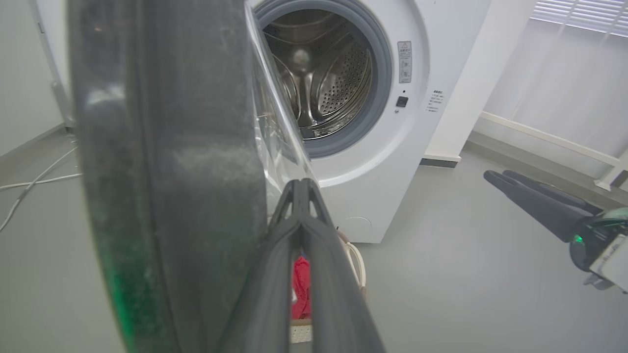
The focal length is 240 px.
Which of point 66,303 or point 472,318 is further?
point 472,318

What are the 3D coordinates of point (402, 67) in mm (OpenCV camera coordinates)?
(186, -210, 487)

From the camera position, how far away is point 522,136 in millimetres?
1648

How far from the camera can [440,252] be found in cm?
82.9

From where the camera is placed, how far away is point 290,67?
0.830 metres

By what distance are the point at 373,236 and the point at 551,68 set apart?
1.654 m

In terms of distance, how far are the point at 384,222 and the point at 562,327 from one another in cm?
59.4

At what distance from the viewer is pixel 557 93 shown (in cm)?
140.8

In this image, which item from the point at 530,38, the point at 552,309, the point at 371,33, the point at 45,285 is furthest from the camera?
the point at 530,38

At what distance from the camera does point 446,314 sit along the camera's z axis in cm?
64.2

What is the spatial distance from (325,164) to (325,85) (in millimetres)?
395

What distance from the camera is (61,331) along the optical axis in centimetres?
47.2

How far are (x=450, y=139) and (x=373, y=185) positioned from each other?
0.896m

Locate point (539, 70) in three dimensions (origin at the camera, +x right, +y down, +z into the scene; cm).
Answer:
(144.3, -62.8, 144.7)

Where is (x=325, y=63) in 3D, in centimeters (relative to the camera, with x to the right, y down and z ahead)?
(4.7, -37.1, 83.0)

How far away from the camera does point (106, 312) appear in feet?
1.698

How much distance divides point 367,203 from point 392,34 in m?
0.414

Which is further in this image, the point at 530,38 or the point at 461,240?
the point at 530,38

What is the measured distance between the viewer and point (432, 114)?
0.529m

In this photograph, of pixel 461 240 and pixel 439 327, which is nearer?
pixel 439 327

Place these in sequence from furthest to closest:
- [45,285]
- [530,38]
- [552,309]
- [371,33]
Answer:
[530,38] > [552,309] > [45,285] > [371,33]

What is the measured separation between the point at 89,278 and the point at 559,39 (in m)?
2.366

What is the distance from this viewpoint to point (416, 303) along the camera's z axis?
0.657 m
